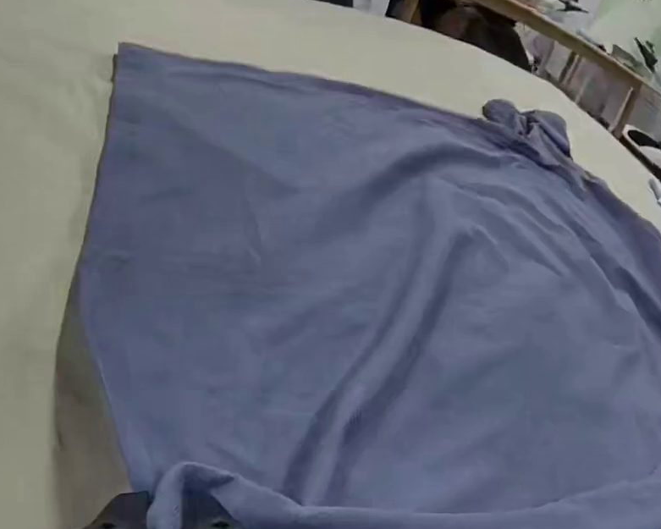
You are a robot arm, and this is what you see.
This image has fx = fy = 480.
How far is the spot at pixel (426, 140) to the spot at pixel (164, 109), in m?
0.245 m.
How far is it from the spot at pixel (426, 211) over to the spot at pixel (404, 109), in m?
0.191 m.
At what distance from the camera does the spot at pixel (426, 211) appear, in m?
0.360 m.
Need depth of the spot at pixel (192, 437) from the camera. Report lengths in m.
0.174 m.
Farther one, the spot at pixel (426, 140) or the spot at pixel (164, 109)?
The spot at pixel (426, 140).
Distance from the spot at pixel (192, 437) to the spot at pixel (474, 93), in m?
0.766 m.
Figure out whether the spot at pixel (474, 93) or the spot at pixel (21, 153) is nearer the camera.
The spot at pixel (21, 153).
Estimate the distance between the camera and the spot at pixel (404, 109). Report lengths in m.
0.506 m.
